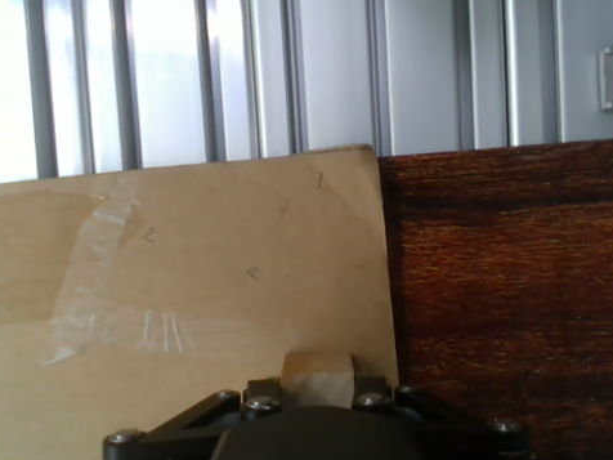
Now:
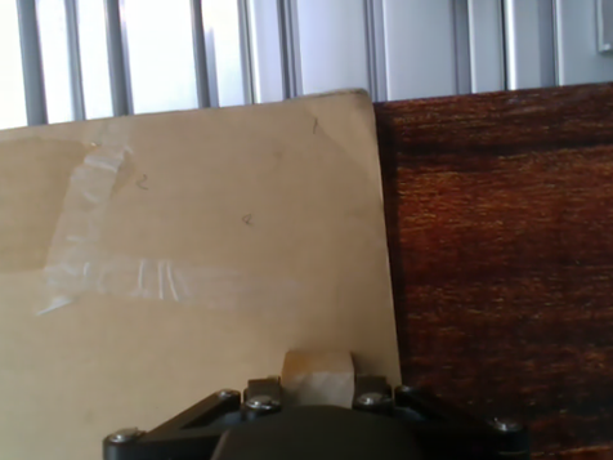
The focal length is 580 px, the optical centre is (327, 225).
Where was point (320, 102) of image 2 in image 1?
[325, 157]
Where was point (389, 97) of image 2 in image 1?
[393, 152]
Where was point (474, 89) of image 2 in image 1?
[477, 145]
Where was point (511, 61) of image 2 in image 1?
[514, 118]
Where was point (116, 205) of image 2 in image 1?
[123, 257]
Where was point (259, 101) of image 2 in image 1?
[265, 155]
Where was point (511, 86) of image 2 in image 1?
[514, 143]
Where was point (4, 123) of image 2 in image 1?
[15, 175]
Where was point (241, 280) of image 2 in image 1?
[245, 332]
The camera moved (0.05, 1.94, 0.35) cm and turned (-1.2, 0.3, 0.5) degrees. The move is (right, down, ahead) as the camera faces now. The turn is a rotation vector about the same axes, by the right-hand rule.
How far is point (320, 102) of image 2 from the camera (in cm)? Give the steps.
In image 1: (325, 157)
Lens distortion: small
Corrected for the turn = (325, 157) rotated by (1.2, -0.3, -0.5) degrees = (321, 145)
Shift in y = 145 − 102 = 43 px
Pixels from centre = 145 − 225 = -80 px
Depth = (focal length × move down − pixels from centre × move ahead) / shift = (580 × 1.94 − (-80) × 0.35) / 43 = (1125.2 − (-28)) / 43 = 1153.2 / 43 = 26.8 cm
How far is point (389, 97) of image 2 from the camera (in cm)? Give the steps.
In image 1: (393, 152)
Lens distortion: small
Corrected for the turn = (393, 152) rotated by (1.2, -0.3, -0.5) degrees = (389, 139)
Shift in y = 139 − 97 = 42 px
Pixels from centre = 139 − 225 = -86 px
Depth = (focal length × move down − pixels from centre × move ahead) / shift = (580 × 1.94 − (-86) × 0.35) / 42 = (1125.2 − (-30.1)) / 42 = 1155.3 / 42 = 27.5 cm
